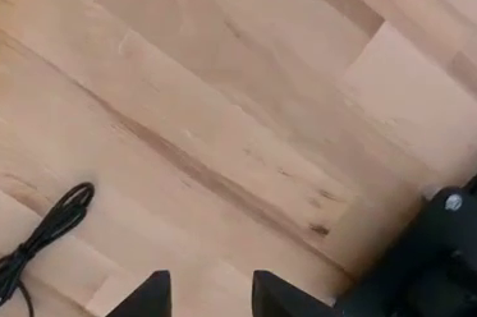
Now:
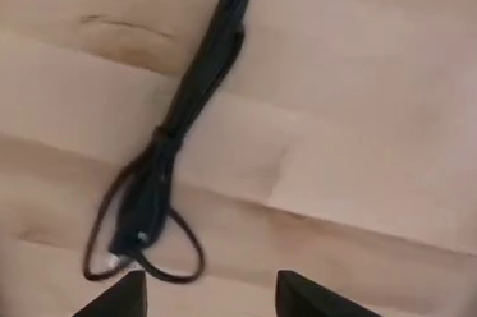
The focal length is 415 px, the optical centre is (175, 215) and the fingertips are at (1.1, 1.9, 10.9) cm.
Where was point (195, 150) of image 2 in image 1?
[50, 261]
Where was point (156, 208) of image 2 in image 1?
[5, 287]
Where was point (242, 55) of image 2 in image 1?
[85, 220]
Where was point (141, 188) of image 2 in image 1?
[3, 271]
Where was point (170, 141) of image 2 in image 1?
[22, 254]
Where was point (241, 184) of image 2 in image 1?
[73, 290]
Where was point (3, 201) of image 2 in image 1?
out of view
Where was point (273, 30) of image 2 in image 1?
[105, 214]
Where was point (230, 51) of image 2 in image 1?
[79, 217]
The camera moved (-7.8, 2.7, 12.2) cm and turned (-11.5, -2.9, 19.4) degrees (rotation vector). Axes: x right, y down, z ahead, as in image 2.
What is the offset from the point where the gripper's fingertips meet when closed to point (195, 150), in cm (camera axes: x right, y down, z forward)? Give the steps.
In image 1: (50, 261)
Lens distortion: small
With the camera's turn undone = (50, 261) rotated by (11.5, 2.9, -19.4) degrees = (81, 213)
Disparity in x = 81 - 195 = -114 px
Pixels from centre = 81 - 175 = -94 px
Depth = (focal length · move right - pixels from centre · move ahead) / disparity = (415 · (-7.8) - (-94) · 12.2) / (-114) = (-3237 - (-1146.8)) / (-114) = -2090.2 / (-114) = 18.3 cm
Right of the camera = (x - centre x) · depth / focal length = (195 - 175) · 18.3 / 415 = 0.9 cm
Down from the camera = (y - centre y) · depth / focal length = (150 - 215) · 18.3 / 415 = -2.9 cm
Offset = (right, down, depth) - fingertips = (0.9, -2.9, 18.3) - (1.1, 1.9, 10.9) = (-0.2, -4.8, 7.4) cm
Would closing now pinch that exact spot? no
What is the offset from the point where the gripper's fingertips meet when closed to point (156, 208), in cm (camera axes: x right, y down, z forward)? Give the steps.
In image 1: (5, 287)
Lens distortion: small
With the camera's turn undone = (5, 287) rotated by (11.5, 2.9, -19.4) degrees = (51, 250)
Disparity in x = 51 - 156 = -105 px
Pixels from centre = 51 - 175 = -124 px
Depth = (focal length · move right - pixels from centre · move ahead) / disparity = (415 · (-7.8) - (-124) · 12.2) / (-105) = (-3237 - (-1512.8)) / (-105) = -1724.2 / (-105) = 16.4 cm
Right of the camera = (x - centre x) · depth / focal length = (156 - 175) · 16.4 / 415 = -0.8 cm
Down from the camera = (y - centre y) · depth / focal length = (208 - 215) · 16.4 / 415 = -0.3 cm
Offset = (right, down, depth) - fingertips = (-0.8, -0.3, 16.4) - (1.1, 1.9, 10.9) = (-1.9, -2.2, 5.5) cm
Would closing now pinch that exact spot? no
